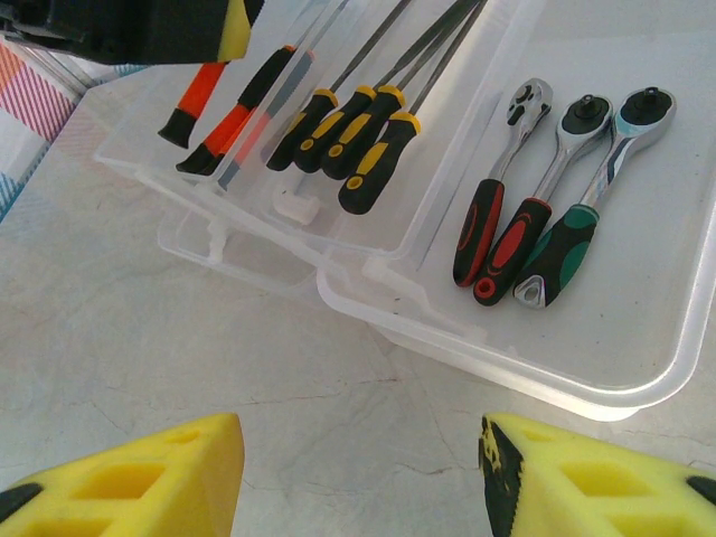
Query: Please determine whether pixel (377,260) is closer to the camera than pixel (184,229).
Result: Yes.
Query: Compute the depth of the box lid @ (235,239) in camera coordinates. Report lengths in m. Number only.
Result: 0.371
Query: What distance separates pixel (453,181) from the camera? Report lengths in m. Number only.
Result: 0.298
Query: How far into the scene is pixel (539,476), counting from the camera? Report lengths in m. Number only.
Result: 0.064
